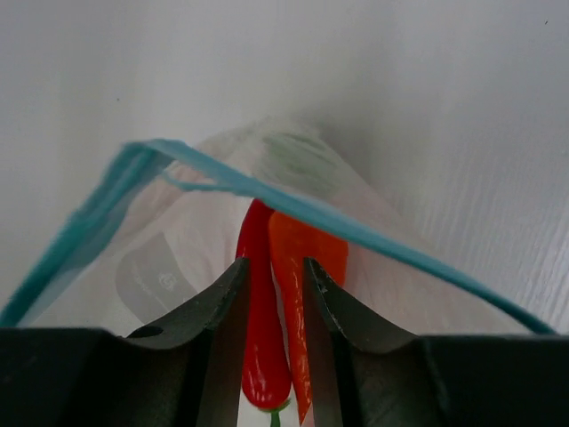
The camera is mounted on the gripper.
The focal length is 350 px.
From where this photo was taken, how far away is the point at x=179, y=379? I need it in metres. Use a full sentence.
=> In this image, the depth of the point at x=179, y=379 is roughly 0.049 m.
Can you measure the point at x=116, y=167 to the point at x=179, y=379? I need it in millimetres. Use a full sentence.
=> The distance of the point at x=116, y=167 from the point at x=179, y=379 is about 270 mm.
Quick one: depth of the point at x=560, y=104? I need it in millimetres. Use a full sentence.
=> The z-distance from the camera to the point at x=560, y=104 is 159 mm.
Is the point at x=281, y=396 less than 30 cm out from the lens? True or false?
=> true
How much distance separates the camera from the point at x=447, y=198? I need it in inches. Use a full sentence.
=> In this image, the depth of the point at x=447, y=198 is roughly 7.2 in.
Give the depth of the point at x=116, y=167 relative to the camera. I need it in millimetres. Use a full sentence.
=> Along the camera's viewing axis, the point at x=116, y=167 is 281 mm out.
